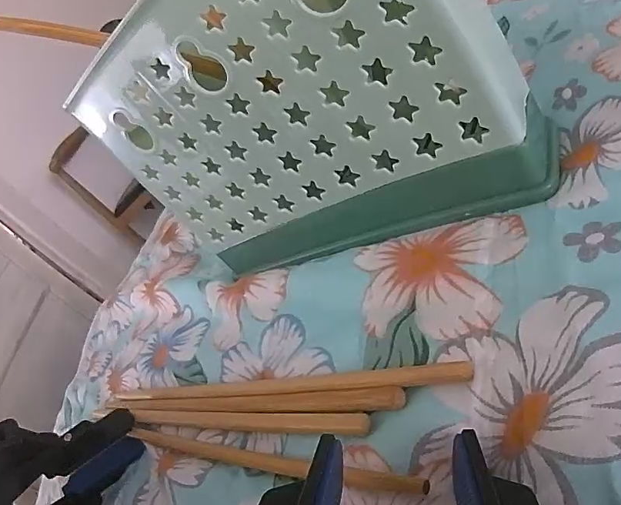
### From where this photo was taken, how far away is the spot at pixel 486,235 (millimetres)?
The depth is 149mm.

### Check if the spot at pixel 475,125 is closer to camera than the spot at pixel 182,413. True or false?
True.

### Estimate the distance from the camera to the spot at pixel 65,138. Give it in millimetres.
Maybe 1494mm.

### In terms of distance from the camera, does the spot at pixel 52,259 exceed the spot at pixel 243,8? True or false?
True.

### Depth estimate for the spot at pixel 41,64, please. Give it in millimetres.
Approximately 1462mm.

